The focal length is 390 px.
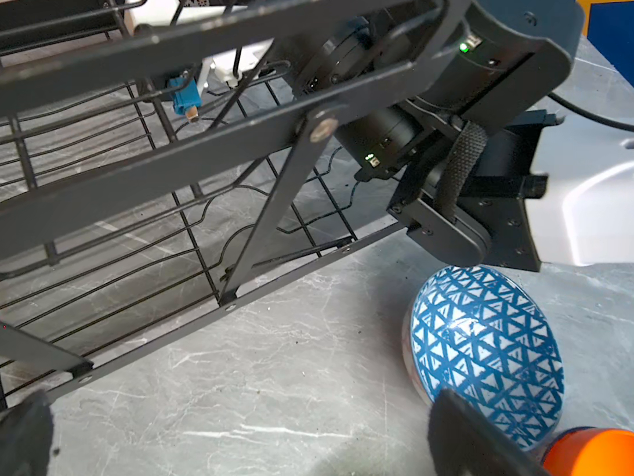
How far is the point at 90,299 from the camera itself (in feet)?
0.917

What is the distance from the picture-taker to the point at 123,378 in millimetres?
275

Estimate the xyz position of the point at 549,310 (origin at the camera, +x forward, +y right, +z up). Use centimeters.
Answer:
(41.9, 20.9, -5.9)

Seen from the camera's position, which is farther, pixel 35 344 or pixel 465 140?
pixel 465 140

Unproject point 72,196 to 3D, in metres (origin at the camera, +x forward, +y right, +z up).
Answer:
(0.070, -0.048, 0.007)

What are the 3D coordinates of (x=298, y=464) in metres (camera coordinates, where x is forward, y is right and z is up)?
(0.301, -0.017, -0.150)

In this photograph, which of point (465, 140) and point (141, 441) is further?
point (141, 441)

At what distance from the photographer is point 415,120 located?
0.746ft

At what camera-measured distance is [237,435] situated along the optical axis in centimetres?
29.2

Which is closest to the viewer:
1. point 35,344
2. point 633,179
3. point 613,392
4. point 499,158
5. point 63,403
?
point 35,344

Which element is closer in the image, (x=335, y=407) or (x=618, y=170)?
(x=618, y=170)

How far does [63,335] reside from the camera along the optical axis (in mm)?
265

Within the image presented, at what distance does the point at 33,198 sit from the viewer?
0.211 feet

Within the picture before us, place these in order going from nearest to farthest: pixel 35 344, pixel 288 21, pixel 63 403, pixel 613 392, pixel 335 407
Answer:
pixel 288 21
pixel 35 344
pixel 63 403
pixel 335 407
pixel 613 392

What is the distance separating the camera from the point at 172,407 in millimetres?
282

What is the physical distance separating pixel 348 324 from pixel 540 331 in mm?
142

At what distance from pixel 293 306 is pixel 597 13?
63.6cm

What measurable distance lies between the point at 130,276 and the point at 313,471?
0.623ft

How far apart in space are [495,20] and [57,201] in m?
0.168

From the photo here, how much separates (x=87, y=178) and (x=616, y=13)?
2.538 ft

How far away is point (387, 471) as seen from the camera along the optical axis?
1.059ft

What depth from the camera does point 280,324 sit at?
32.7cm

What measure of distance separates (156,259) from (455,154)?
0.749 feet
